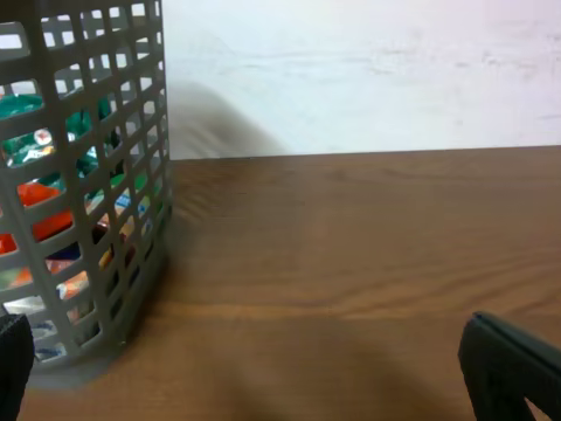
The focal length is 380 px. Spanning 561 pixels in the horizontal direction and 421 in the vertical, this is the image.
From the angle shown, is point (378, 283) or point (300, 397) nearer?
point (300, 397)

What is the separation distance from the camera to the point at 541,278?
0.366 meters

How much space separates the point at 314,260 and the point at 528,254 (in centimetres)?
21.5

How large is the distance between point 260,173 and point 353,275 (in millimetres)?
253

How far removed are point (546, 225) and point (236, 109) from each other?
430 millimetres

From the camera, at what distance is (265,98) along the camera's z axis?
1.906ft

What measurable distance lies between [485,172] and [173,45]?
48.2 centimetres

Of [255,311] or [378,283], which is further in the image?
[378,283]

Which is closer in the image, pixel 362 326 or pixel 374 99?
pixel 362 326

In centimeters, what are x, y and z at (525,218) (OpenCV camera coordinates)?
(28.2, 0.9, 45.6)

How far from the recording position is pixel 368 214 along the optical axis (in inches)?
18.42

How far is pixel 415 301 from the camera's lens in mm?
344

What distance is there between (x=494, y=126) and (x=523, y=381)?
0.634m

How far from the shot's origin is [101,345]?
26.1 cm

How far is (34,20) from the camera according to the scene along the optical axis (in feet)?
0.499

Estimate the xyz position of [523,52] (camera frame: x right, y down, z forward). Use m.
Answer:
(0.342, -0.224, 0.557)

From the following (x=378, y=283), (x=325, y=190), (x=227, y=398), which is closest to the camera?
(x=227, y=398)

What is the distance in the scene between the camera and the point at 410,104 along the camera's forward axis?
59.2 centimetres

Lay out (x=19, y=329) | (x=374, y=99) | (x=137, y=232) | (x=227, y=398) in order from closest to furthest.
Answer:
1. (x=19, y=329)
2. (x=227, y=398)
3. (x=137, y=232)
4. (x=374, y=99)

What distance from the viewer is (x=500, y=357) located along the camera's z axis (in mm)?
80

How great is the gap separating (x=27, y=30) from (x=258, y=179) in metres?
0.414

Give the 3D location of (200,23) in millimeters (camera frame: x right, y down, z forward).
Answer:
(-113, -262, 523)

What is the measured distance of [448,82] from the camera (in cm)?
57.6
